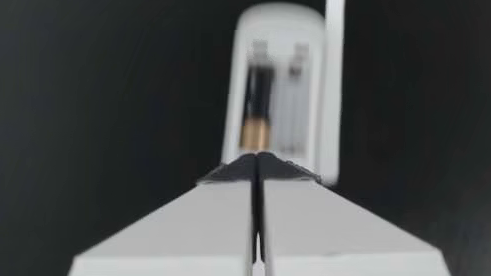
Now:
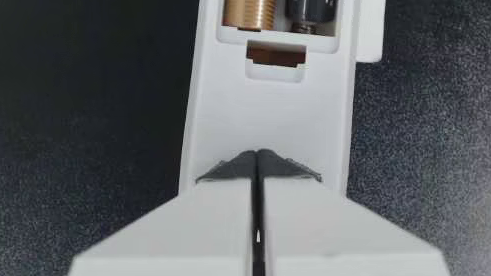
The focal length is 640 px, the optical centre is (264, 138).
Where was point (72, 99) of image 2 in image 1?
[142, 205]
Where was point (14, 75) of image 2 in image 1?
[107, 191]
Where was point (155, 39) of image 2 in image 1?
[196, 168]
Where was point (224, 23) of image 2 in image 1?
[239, 149]
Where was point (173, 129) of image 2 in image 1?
hidden
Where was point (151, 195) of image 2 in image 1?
hidden
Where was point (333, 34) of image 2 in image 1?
[304, 156]
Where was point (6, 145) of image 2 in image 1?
[98, 234]
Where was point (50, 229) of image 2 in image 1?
out of view
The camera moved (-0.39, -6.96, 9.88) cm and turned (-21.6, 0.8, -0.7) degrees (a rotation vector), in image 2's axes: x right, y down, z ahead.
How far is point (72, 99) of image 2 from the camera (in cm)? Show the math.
In image 1: (142, 205)
Lens distortion: small
Without the rotation = (142, 205) rotated by (21.6, -0.8, 0.7) degrees = (129, -43)
Parallax in y = -43 − 99 = -142 px
Pixels from centre = -43 − 138 = -181 px
Depth = (focal length × move down − pixels from centre × move ahead) / parallax = (640 × (-6.96) − (-181) × 9.88) / (-142) = (-4454.4 − (-1788.28)) / (-142) = -2666.12 / (-142) = 18.8 cm
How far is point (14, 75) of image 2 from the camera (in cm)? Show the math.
In image 1: (107, 191)
Lens distortion: small
Without the rotation = (107, 191) rotated by (21.6, -0.8, 0.7) degrees = (91, -58)
Parallax in y = -58 − 75 = -133 px
Pixels from centre = -58 − 138 = -196 px
Depth = (focal length × move down − pixels from centre × move ahead) / parallax = (640 × (-6.96) − (-196) × 9.88) / (-133) = (-4454.4 − (-1936.48)) / (-133) = -2517.92 / (-133) = 18.9 cm
